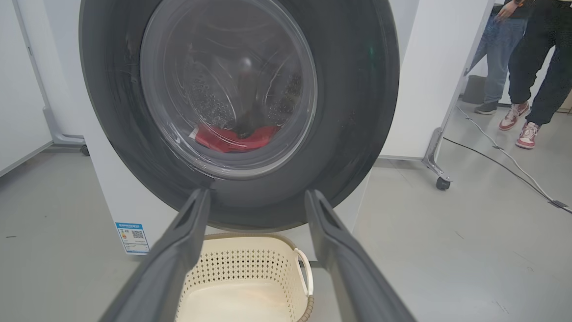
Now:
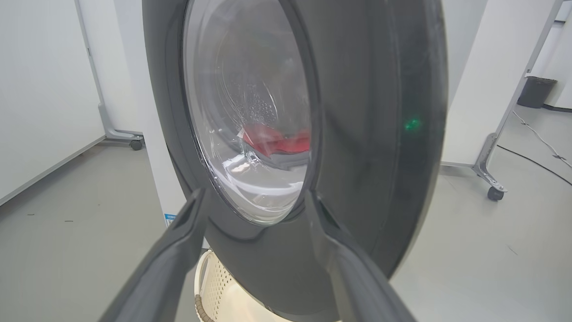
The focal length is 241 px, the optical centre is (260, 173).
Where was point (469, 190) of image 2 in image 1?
[419, 181]
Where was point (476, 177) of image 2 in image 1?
[426, 169]
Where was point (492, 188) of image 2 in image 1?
[439, 179]
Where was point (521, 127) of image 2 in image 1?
[465, 122]
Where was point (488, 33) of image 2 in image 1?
[430, 34]
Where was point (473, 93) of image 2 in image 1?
[419, 91]
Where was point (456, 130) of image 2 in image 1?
[406, 126]
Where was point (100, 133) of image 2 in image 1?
[46, 138]
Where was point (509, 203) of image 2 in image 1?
[455, 191]
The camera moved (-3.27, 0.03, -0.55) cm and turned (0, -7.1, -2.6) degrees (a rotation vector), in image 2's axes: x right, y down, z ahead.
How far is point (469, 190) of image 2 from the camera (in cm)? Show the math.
Match in image 1: (419, 181)
Lens distortion: too large to triangulate
Depth by eye ≈ 102.4 cm
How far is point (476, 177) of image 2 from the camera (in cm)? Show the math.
Match in image 1: (426, 169)
Lens distortion: too large to triangulate
Depth by eye ≈ 112.6 cm
